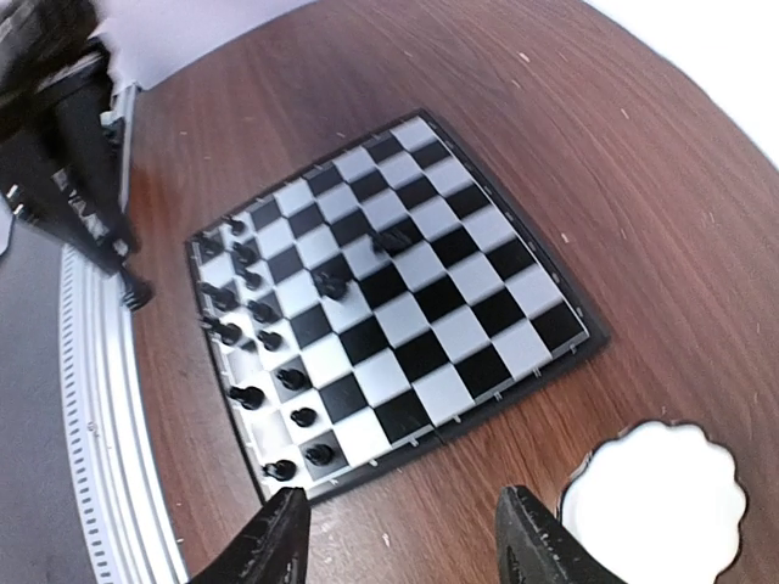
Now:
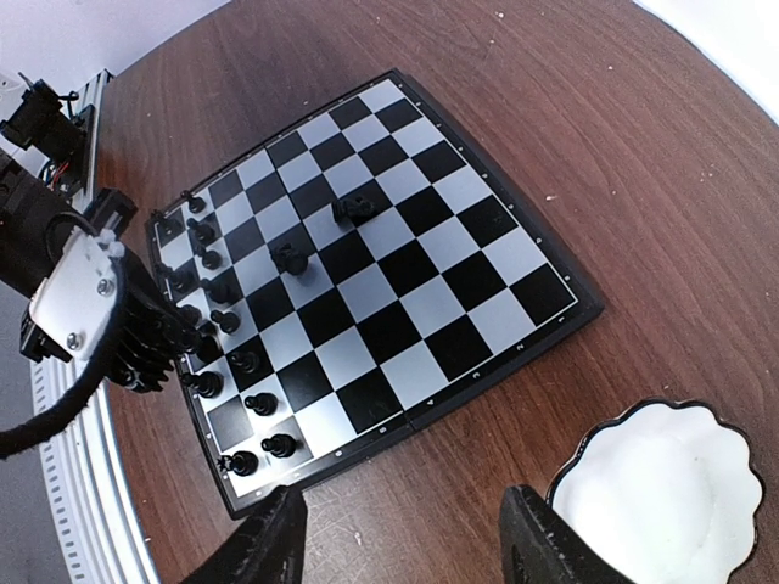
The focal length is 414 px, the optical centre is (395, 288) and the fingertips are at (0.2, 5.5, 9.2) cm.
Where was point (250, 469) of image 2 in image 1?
[289, 475]
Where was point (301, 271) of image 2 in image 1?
[340, 296]
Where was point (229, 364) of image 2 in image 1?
[271, 379]
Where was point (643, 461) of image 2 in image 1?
[640, 475]
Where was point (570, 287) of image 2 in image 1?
[581, 319]
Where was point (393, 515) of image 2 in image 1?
[419, 519]
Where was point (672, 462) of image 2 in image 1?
[666, 476]
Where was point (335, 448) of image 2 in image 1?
[370, 458]
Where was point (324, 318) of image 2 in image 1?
[362, 340]
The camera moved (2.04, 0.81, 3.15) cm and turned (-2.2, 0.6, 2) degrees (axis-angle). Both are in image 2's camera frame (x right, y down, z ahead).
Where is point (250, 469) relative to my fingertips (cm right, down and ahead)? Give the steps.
In image 1: (289, 475)
Lens distortion: too large to triangulate
Depth ≈ 24.0 cm
Right of the camera ≈ -9.5 cm
Down from the camera ≈ 11.7 cm
Offset = (right, down, depth) - fingertips = (-9.5, 11.7, 24.0) - (0.2, 5.5, 9.2) = (-9.7, 6.2, 14.8) cm
Between the fingers? no
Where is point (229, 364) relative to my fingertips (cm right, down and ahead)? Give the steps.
In image 1: (271, 379)
Lens distortion: too large to triangulate
Depth ≈ 27.4 cm
Right of the camera ≈ -11.8 cm
Down from the camera ≈ 5.3 cm
Offset = (right, down, depth) - fingertips = (-11.8, 5.3, 27.4) - (0.2, 5.5, 9.2) = (-12.0, -0.2, 18.2) cm
Between the fingers? no
